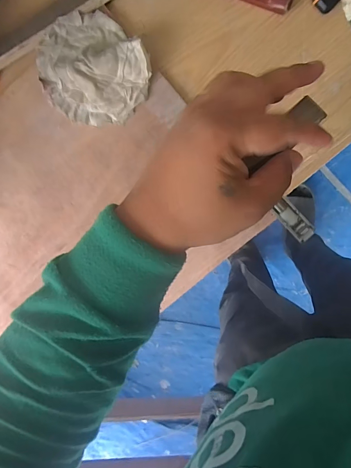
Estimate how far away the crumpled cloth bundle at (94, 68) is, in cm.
51.9
